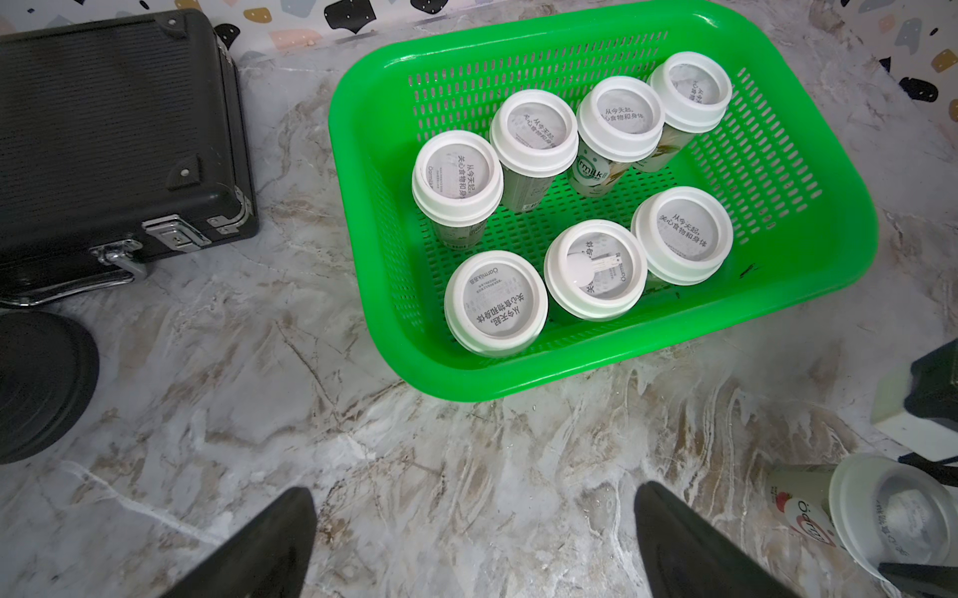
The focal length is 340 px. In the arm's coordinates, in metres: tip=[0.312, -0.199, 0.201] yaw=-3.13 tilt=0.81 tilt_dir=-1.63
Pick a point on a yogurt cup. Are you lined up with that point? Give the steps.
Yogurt cup: at (457, 171)
Spot straight below the gripper: (457, 457)
Offset right in the picture ≈ -0.003 m
Offset up in the picture ≈ 0.189 m
Picture right, in the arm's axes = (cos(yaw), sin(yaw)) = (cos(-3.13), sin(-3.13)) = (-1.000, -0.012)
Picture up, in the arm's axes = (-sin(yaw), cos(yaw)) = (0.012, -1.000)
Move = offset right * picture right + offset up * picture up = -0.003 * (-1.000, -0.012) + 0.189 * (0.012, -1.000) = (0.005, -0.189) m
Goal = tip + move = (0.312, -0.199) + (0.005, -0.189) = (0.317, -0.388) m
Length of the move = sqrt(0.005^2 + (-0.189)^2) = 0.189 m
Lined up (within 0.02 m)? 0.189 >= 0.02, so no
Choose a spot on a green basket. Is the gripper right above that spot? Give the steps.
Green basket: at (770, 163)
Spot straight below the gripper: (457, 457)
Offset right in the picture ≈ 0.264 m
Offset up in the picture ≈ 0.218 m
Picture right, in the arm's axes = (cos(yaw), sin(yaw)) = (cos(-3.13), sin(-3.13)) = (-1.000, -0.012)
Picture up, in the arm's axes = (-sin(yaw), cos(yaw)) = (0.012, -1.000)
Move = offset right * picture right + offset up * picture up = 0.264 * (-1.000, -0.012) + 0.218 * (0.012, -1.000) = (-0.261, -0.221) m
Goal = tip + move = (0.312, -0.199) + (-0.261, -0.221) = (0.051, -0.420) m
Length of the move = sqrt((-0.261)^2 + (-0.221)^2) = 0.342 m
Lined up (within 0.02 m)? 0.342 >= 0.02, so no
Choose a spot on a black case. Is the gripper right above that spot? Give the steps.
Black case: at (127, 185)
Spot straight below the gripper: (457, 457)
Offset right in the picture ≈ -0.256 m
Offset up in the picture ≈ 0.188 m
Picture right, in the arm's axes = (cos(yaw), sin(yaw)) = (cos(-3.13), sin(-3.13)) = (-1.000, -0.012)
Picture up, in the arm's axes = (-sin(yaw), cos(yaw)) = (0.012, -1.000)
Move = offset right * picture right + offset up * picture up = -0.256 * (-1.000, -0.012) + 0.188 * (0.012, -1.000) = (0.258, -0.185) m
Goal = tip + move = (0.312, -0.199) + (0.258, -0.185) = (0.570, -0.384) m
Length of the move = sqrt(0.258^2 + (-0.185)^2) = 0.317 m
Lined up (within 0.02 m)? 0.317 >= 0.02, so no
